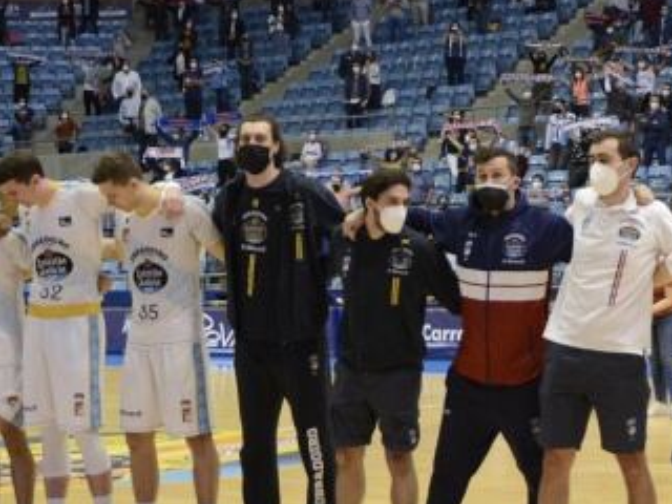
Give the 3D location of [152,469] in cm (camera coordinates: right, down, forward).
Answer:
(-91, 110, 922)

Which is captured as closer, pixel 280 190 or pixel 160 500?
pixel 280 190

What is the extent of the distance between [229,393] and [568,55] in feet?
40.8

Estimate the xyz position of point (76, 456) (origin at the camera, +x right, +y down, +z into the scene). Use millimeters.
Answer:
(-1909, 1523, 13671)

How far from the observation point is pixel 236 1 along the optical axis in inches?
1508

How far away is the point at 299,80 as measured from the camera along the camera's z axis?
35611 millimetres

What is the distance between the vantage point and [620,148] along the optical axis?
298 inches

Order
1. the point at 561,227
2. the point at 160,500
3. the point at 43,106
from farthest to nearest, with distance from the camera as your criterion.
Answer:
the point at 43,106 > the point at 160,500 > the point at 561,227

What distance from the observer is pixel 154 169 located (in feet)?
103

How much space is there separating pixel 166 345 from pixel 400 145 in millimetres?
19424

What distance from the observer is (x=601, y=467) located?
1259 centimetres

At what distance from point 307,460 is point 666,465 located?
15.8 feet

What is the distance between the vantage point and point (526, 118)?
28.6 meters

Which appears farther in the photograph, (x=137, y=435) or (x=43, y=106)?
(x=43, y=106)

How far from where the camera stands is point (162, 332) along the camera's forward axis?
8987mm

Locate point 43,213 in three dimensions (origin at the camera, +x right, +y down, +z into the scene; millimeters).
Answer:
(-1476, -201, 9328)

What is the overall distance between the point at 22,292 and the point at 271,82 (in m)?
26.4

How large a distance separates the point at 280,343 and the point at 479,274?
3.85 feet

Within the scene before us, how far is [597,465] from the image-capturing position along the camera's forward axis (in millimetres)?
12735

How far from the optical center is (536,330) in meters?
7.91

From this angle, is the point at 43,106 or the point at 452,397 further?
the point at 43,106

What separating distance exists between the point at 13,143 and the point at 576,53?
11640mm

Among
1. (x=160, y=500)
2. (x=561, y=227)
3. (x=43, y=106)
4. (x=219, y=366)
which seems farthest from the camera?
(x=43, y=106)
